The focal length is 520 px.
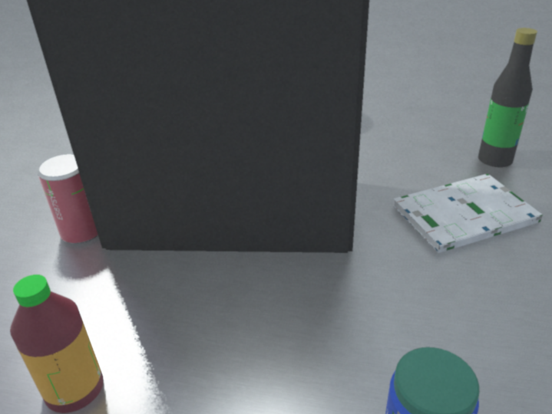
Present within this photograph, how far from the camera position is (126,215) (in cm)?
73.0

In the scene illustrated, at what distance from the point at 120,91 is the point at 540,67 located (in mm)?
1075

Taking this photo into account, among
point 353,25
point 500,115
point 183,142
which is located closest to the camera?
point 353,25

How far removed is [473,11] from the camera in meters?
1.655

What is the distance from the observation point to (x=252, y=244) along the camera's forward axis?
2.454 feet

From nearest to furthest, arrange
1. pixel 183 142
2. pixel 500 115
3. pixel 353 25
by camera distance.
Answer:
pixel 353 25, pixel 183 142, pixel 500 115

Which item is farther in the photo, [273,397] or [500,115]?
[500,115]

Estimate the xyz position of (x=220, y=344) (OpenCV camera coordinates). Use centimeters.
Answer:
(-6.6, 16.5, 62.4)

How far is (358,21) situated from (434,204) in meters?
0.361

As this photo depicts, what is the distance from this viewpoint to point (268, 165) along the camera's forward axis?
66.7 centimetres

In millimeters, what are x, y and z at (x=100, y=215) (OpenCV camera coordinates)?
(-247, 12, 733)

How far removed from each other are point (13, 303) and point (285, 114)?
437mm

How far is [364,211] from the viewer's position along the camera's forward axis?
0.824 metres

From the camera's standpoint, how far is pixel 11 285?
28.27 inches

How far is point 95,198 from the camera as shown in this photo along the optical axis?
71.5cm

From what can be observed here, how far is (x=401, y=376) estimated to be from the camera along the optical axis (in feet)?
1.383

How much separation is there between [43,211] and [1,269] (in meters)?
0.137

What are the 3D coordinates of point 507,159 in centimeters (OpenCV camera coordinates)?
(40.3, -8.4, 90.5)

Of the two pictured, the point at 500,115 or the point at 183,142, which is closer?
the point at 183,142

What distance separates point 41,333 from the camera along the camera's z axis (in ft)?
1.617

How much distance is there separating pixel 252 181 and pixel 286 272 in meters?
0.137

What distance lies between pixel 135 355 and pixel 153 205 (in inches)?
8.05

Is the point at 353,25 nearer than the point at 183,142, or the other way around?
the point at 353,25
